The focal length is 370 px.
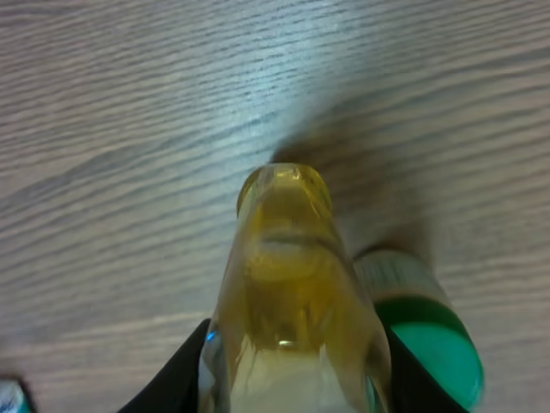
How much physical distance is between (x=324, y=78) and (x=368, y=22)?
0.124 feet

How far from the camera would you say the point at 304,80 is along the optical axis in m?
0.212

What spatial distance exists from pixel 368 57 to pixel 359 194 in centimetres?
8.0

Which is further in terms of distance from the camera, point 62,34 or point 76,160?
point 76,160

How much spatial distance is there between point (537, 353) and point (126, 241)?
11.65 inches

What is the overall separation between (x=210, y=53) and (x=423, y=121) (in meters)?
0.129

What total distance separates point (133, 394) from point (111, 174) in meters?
0.174

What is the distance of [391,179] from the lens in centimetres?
22.3

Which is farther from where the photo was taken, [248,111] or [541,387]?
[541,387]

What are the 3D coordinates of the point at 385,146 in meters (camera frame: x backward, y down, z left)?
(-0.217, -0.036, -0.066)

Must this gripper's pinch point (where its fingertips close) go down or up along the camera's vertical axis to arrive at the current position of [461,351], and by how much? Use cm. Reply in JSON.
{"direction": "down", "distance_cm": 3.1}

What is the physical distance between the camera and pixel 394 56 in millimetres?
202

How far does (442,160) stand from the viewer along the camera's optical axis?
216 millimetres

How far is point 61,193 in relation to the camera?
25.2cm

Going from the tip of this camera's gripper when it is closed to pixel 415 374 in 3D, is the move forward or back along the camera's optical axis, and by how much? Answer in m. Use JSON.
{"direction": "back", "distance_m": 0.030}

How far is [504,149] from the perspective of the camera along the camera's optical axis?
0.686 feet

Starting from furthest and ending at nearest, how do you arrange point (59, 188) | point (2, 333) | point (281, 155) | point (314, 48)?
point (2, 333) > point (59, 188) > point (281, 155) > point (314, 48)

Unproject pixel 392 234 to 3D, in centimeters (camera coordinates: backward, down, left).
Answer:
(-23.3, 1.8, -7.6)

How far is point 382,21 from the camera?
0.649 feet

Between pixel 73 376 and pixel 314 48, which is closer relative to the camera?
pixel 314 48

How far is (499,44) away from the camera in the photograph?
19.3 cm

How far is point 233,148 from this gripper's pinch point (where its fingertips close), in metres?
0.155

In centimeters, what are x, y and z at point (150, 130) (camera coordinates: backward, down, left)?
(-23.2, -4.6, 7.5)

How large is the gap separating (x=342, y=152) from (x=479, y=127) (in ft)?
0.268

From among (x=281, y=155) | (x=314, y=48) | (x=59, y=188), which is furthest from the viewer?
(x=59, y=188)

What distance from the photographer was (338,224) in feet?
0.772

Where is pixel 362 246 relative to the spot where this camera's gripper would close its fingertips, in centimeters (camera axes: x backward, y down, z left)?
(-14.3, -0.9, -4.9)
